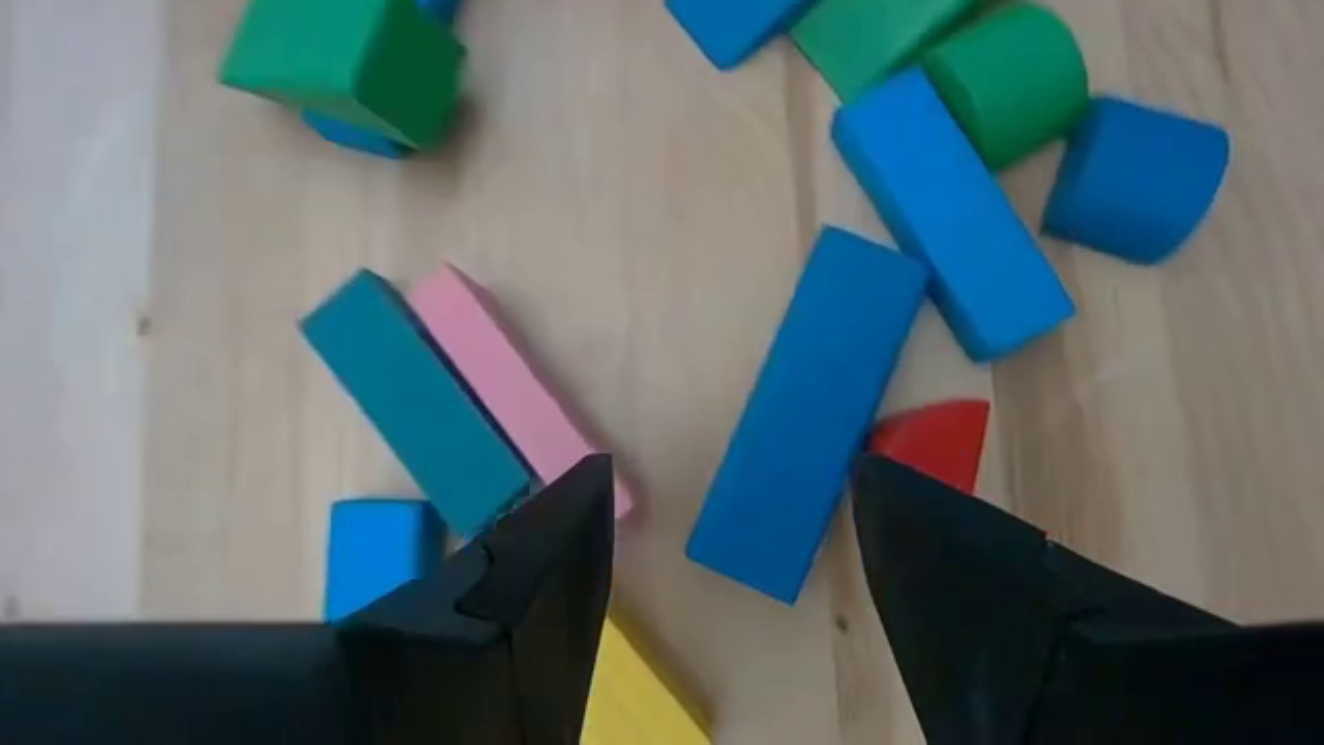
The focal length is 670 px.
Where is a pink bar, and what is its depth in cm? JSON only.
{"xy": [518, 390], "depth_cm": 15.8}
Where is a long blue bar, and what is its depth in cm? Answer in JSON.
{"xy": [809, 414], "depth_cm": 16.2}
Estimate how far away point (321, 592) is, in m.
0.179
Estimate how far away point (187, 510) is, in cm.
18.4
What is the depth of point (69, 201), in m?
0.196
